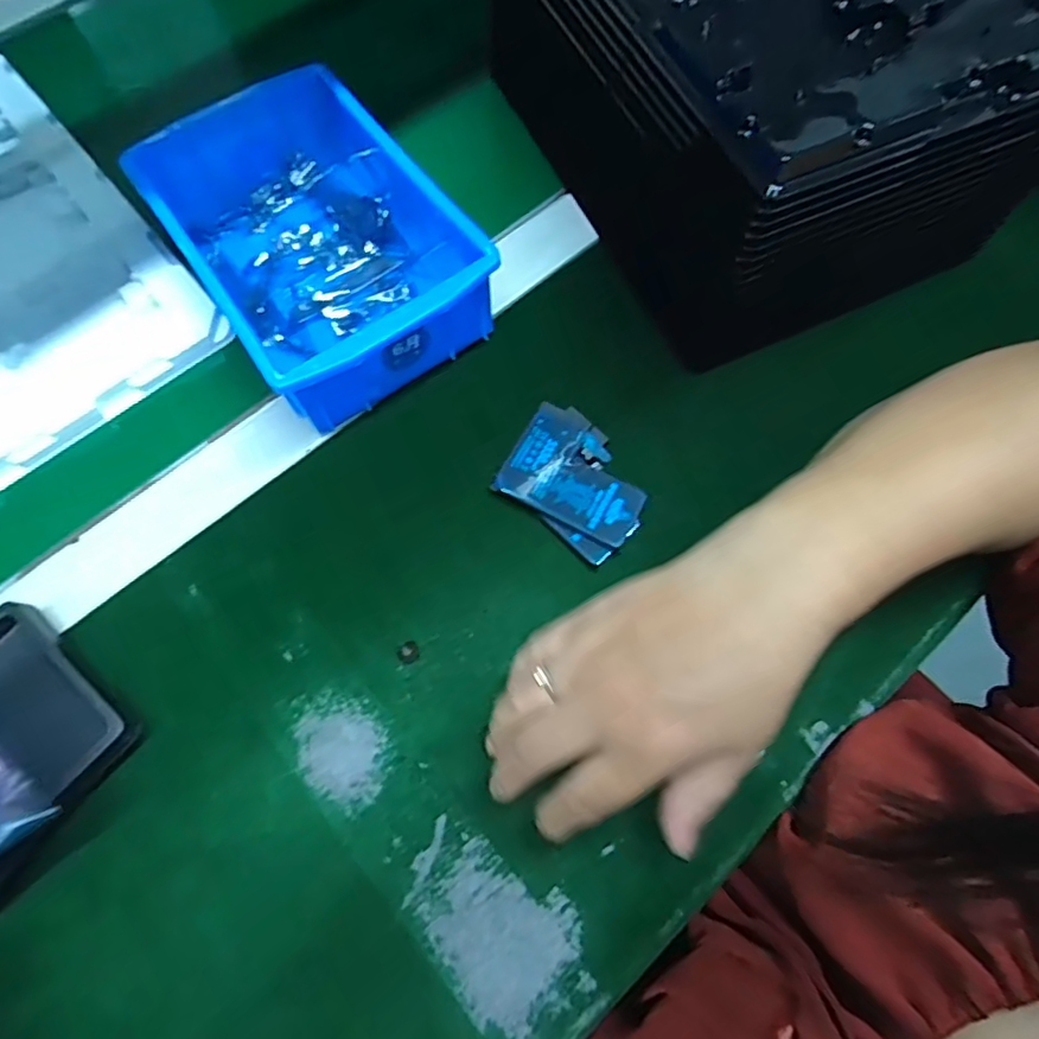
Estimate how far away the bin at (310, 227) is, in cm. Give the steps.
Edge pixels: (235, 93), (425, 374)
Real size ≈ 19.5 cm
Size in pixels = √((425 − 235)² + (374 − 93)²) = 339 px
Focal length ≈ 660 px
Depth = focal length × real size / size in pixels = 660 × 19.5 / 339 = 38.0 cm
